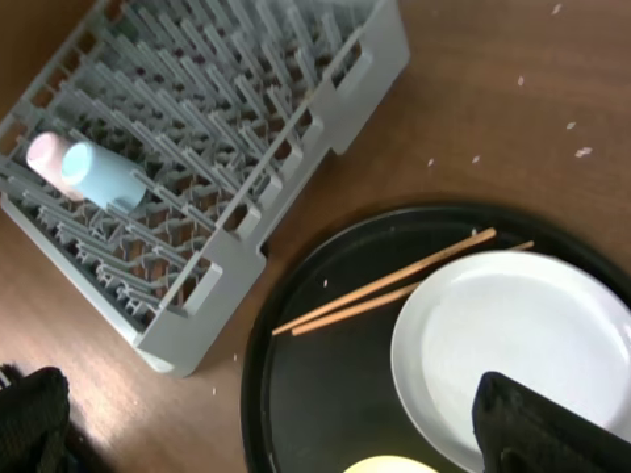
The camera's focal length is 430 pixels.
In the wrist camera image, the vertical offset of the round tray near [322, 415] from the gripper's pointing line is 255mm down.
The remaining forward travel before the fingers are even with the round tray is 227mm.
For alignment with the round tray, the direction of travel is right.
